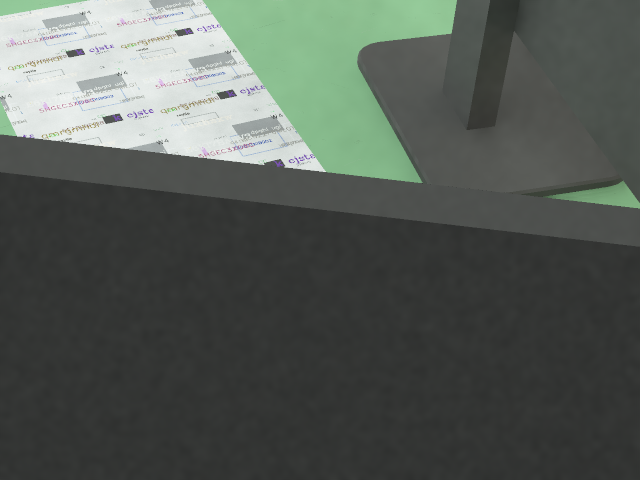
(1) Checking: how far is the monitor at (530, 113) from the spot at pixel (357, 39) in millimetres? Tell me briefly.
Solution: About 179 mm apart.
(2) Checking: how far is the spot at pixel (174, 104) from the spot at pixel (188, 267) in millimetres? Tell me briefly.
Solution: About 638 mm apart.
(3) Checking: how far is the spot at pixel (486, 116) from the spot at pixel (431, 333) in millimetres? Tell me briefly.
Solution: About 616 mm apart.
